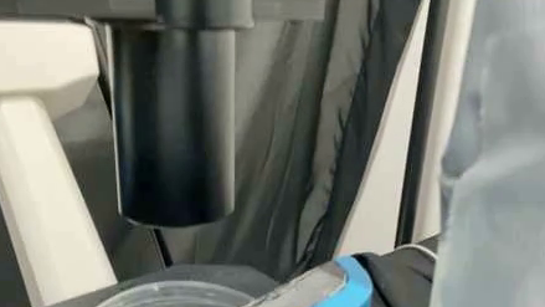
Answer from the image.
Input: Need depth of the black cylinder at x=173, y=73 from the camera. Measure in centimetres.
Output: It's about 18.7 cm away.
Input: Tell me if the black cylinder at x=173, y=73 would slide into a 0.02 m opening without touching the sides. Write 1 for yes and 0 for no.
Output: 0
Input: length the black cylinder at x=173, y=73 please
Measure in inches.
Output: Roughly 2.7 in at its longest.
